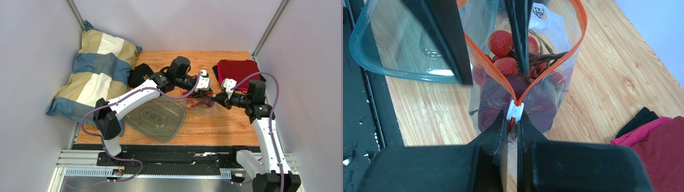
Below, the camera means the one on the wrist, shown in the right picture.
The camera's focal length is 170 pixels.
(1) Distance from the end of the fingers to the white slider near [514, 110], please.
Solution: It's 3.6 cm.
